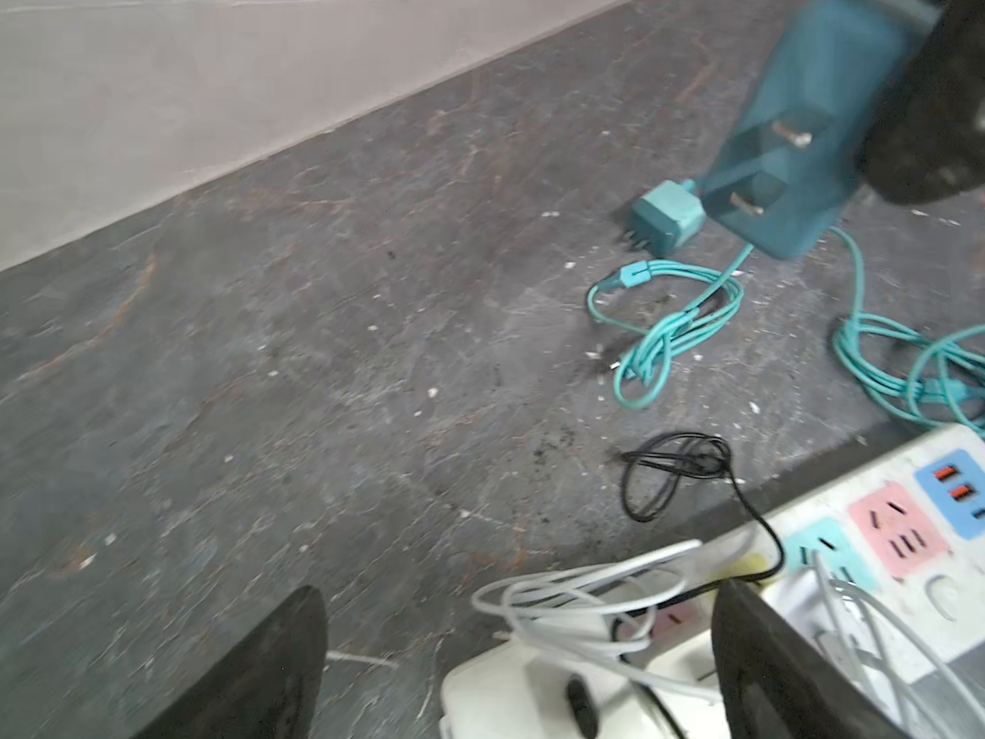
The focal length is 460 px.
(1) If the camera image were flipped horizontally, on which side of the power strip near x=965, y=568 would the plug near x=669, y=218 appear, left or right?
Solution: right
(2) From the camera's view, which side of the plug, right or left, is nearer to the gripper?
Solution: left
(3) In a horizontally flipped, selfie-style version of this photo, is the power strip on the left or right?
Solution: left
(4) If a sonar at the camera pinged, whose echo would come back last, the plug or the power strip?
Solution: the plug
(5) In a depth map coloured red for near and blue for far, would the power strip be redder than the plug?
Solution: yes
